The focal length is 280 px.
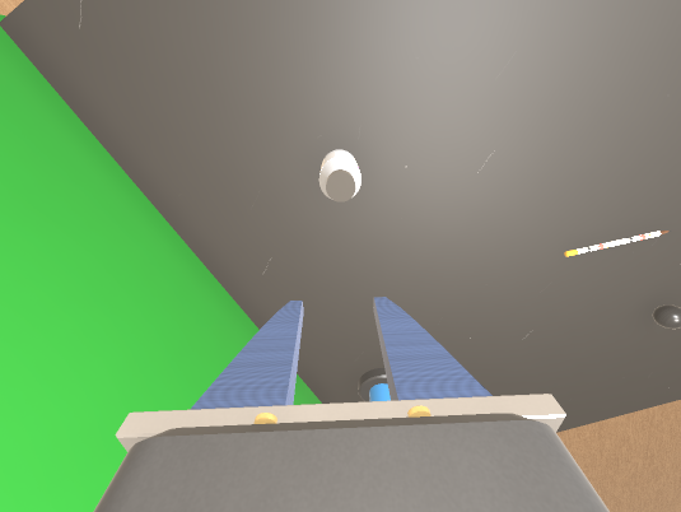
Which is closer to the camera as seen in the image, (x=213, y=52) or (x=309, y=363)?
(x=213, y=52)

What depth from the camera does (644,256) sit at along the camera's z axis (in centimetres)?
44.1

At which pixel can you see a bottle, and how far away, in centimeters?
[340, 177], 28.0 centimeters

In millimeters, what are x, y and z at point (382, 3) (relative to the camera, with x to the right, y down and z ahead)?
(44, -259, 296)

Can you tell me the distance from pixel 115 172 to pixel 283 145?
21.1cm

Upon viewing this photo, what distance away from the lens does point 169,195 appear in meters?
0.38

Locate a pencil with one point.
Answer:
(615,242)

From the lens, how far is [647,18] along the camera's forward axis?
30.5 centimetres

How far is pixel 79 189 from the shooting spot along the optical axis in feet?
0.99

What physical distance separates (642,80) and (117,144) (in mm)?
629

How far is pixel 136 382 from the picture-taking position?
0.27m

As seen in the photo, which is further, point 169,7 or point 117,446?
point 169,7

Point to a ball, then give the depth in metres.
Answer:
(670, 316), 0.461 metres

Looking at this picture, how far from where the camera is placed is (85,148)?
32.9cm

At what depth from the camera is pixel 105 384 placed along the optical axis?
0.802 ft

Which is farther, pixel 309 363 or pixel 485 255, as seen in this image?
pixel 309 363

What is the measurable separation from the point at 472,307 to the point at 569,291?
158 millimetres

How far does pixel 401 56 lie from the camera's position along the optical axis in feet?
1.04

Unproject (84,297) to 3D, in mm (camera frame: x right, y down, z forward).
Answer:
(-235, 38, 259)

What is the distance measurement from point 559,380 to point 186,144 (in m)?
0.78
